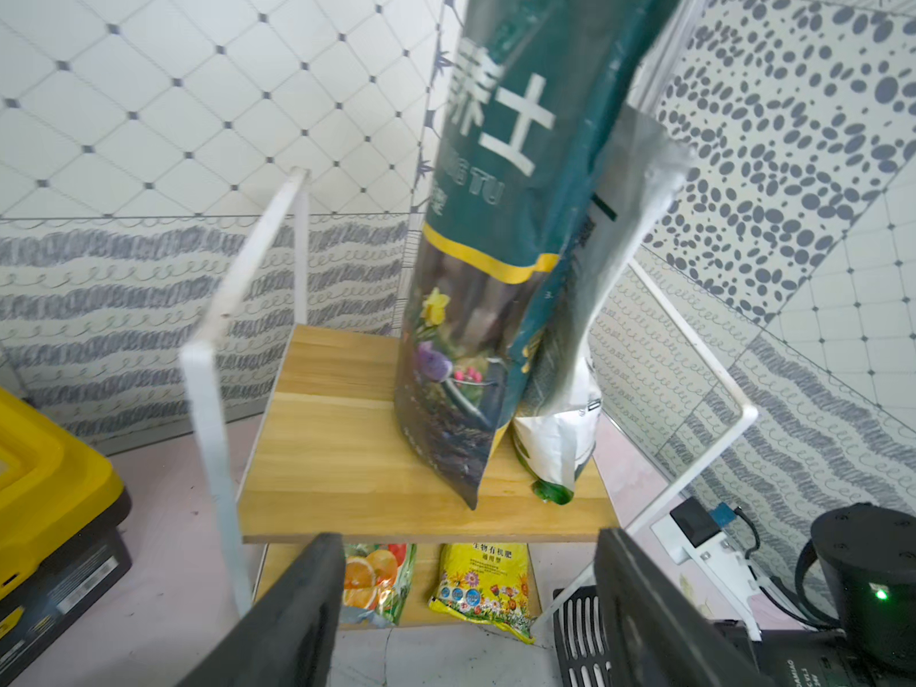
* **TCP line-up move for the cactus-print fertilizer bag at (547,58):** right by 2.9 cm, up by 11.0 cm
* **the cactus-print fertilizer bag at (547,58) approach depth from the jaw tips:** 11.1 cm
